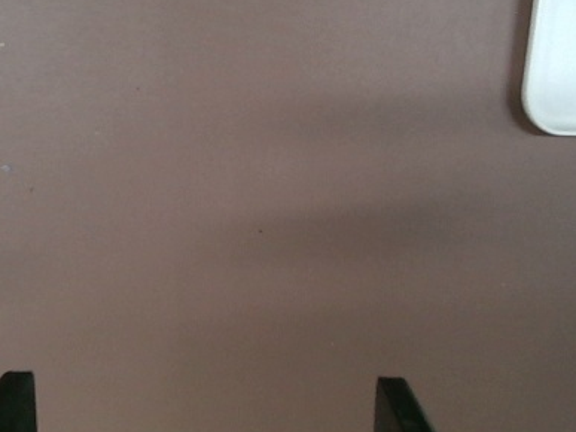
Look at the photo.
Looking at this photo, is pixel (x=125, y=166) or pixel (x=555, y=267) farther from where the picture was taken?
Pixel (x=555, y=267).
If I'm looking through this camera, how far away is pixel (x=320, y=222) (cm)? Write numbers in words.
Forty-five centimetres.
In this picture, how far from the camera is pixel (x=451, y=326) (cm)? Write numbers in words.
Forty-nine centimetres.
